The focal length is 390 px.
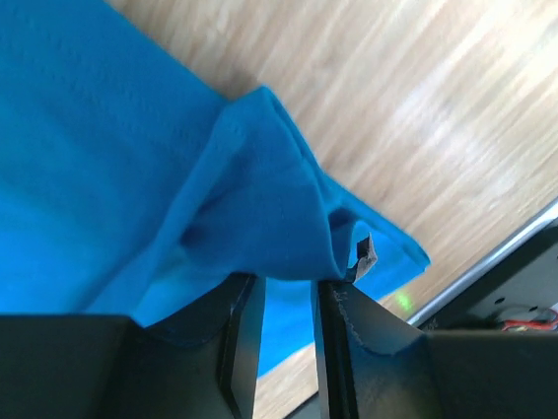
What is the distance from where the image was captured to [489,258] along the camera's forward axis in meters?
0.194

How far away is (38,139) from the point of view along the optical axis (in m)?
0.098

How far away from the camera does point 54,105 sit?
9.3cm

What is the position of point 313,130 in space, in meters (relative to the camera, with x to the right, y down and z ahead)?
(0.011, -0.024, 0.116)

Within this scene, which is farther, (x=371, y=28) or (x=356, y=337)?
(x=371, y=28)

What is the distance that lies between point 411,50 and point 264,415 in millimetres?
260

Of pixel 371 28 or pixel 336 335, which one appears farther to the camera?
pixel 371 28

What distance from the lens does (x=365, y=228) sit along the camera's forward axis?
146 millimetres

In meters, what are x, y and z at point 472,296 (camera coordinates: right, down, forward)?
(0.108, 0.048, 0.208)

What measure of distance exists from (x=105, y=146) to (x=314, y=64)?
0.059m

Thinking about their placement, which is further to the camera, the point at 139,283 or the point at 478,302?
the point at 478,302

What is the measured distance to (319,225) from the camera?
0.124m

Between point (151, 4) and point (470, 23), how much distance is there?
82 mm

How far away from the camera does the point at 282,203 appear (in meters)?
0.121

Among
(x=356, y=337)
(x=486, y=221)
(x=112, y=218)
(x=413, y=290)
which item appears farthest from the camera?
(x=413, y=290)

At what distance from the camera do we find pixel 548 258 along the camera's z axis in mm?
194

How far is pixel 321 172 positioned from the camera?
125 mm

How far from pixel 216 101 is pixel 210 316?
54mm

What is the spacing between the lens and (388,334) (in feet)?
0.243

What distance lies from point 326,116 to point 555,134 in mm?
95

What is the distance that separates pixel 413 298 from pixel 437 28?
144 mm

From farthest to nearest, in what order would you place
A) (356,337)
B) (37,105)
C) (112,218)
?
(112,218) → (37,105) → (356,337)

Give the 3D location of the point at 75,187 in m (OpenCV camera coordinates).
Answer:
(-0.057, -0.006, 0.110)
